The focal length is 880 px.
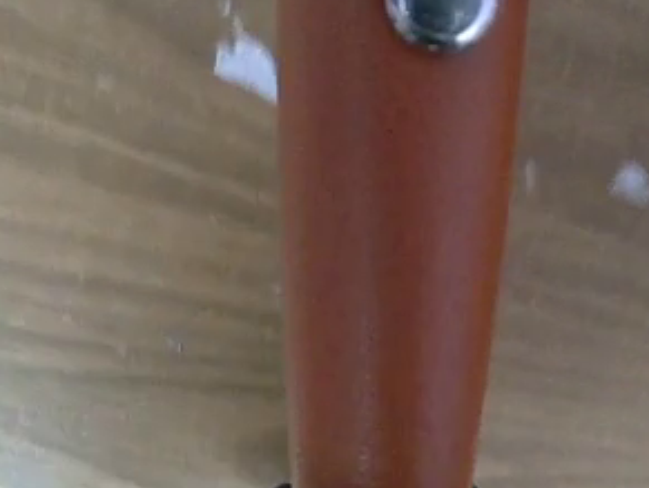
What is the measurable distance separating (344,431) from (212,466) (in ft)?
0.269

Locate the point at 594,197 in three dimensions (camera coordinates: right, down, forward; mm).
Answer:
(46, -8, 145)

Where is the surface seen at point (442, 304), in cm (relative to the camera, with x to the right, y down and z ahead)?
(0.8, 0.4, 6.0)

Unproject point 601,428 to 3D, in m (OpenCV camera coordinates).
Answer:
(0.047, 0.032, 0.147)

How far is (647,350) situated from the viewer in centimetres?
14.7

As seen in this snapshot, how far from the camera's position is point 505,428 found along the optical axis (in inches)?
5.72

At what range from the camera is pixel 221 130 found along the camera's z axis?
0.137 m

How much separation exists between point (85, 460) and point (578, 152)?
9.4 cm

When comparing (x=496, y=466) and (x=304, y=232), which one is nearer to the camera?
(x=304, y=232)

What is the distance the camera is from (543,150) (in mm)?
143

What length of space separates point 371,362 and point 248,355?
3.18 inches

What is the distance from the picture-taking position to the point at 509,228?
143 millimetres

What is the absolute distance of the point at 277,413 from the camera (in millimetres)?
141

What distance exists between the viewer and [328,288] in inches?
2.38

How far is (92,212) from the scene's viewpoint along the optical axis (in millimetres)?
136

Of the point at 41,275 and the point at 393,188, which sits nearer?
the point at 393,188

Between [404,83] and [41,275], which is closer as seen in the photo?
[404,83]

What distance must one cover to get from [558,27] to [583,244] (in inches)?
1.43

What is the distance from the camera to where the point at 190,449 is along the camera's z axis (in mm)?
139

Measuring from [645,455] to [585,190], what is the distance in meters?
0.047
